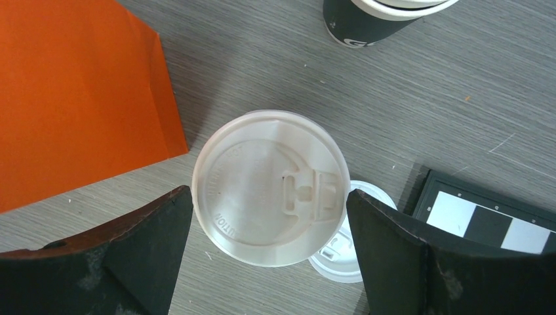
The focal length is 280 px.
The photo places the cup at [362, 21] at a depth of 0.183 meters.
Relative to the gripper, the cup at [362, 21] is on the right.
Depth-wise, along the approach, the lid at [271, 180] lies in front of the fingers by 0.006 meters.
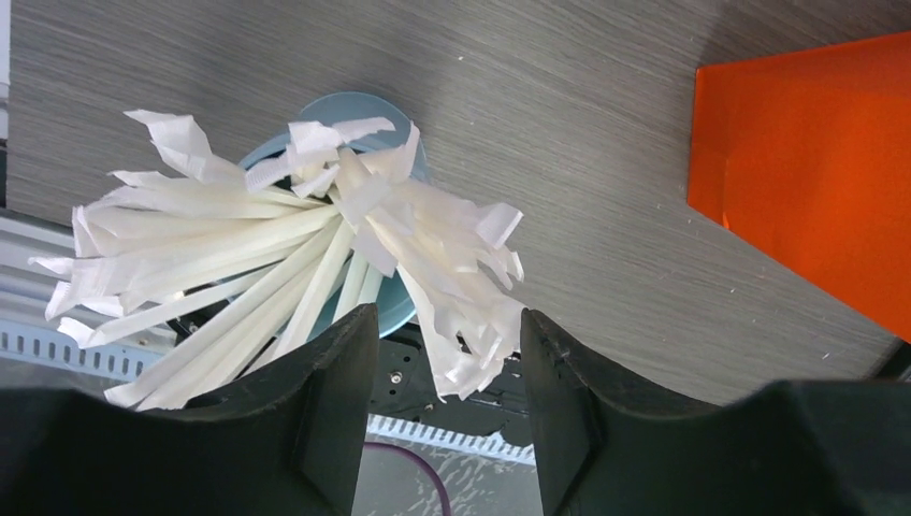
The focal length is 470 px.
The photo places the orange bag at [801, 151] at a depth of 0.260 meters.
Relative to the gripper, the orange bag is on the right.
